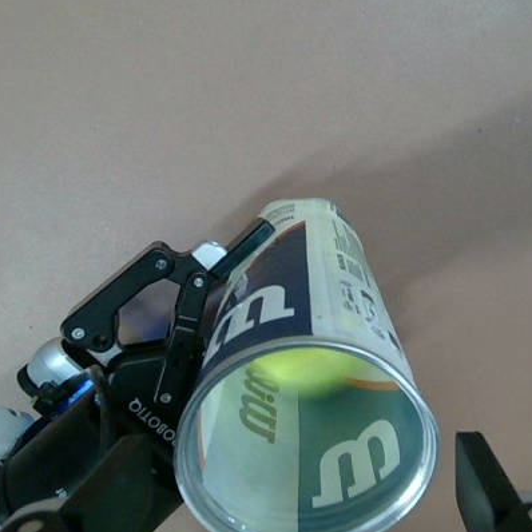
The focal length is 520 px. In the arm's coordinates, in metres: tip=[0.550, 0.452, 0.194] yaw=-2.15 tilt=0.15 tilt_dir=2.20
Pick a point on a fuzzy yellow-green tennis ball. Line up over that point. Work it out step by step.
Fuzzy yellow-green tennis ball: at (310, 370)
Where the gripper would land: (317, 366)
Error right in the image ≈ -0.003 m
Error up in the image ≈ -0.002 m
Image right, in the arm's axes = (cos(yaw), sin(yaw)) = (cos(-2.15), sin(-2.15)) = (-0.547, -0.837)
Image up, in the arm's axes = (-sin(yaw), cos(yaw)) = (0.837, -0.547)
Move = error right · image right + error up · image up = -0.003 · (-0.547, -0.837) + (-0.002) · (0.837, -0.547) = (0.000, 0.004) m
New position = tip + move = (0.550, 0.452) + (0.000, 0.004) = (0.550, 0.456) m
Length of the move = √(0.000² + 0.004²) = 0.004 m
Already lined up (within 0.02 m)? 0.004 < 0.02, so yes
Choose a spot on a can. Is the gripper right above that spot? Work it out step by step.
Can: at (306, 448)
Where the gripper would land: (317, 366)
Error right in the image ≈ -0.002 m
Error up in the image ≈ -0.019 m
Image right, in the arm's axes = (cos(yaw), sin(yaw)) = (cos(-2.15), sin(-2.15)) = (-0.547, -0.837)
Image up, in the arm's axes = (-sin(yaw), cos(yaw)) = (0.837, -0.547)
Move = error right · image right + error up · image up = -0.002 · (-0.547, -0.837) + (-0.019) · (0.837, -0.547) = (-0.015, 0.012) m
New position = tip + move = (0.550, 0.452) + (-0.015, 0.012) = (0.535, 0.464) m
Length of the move = √((-0.015)² + 0.012²) = 0.019 m
Lined up (within 0.02 m)? 0.019 < 0.02, so yes
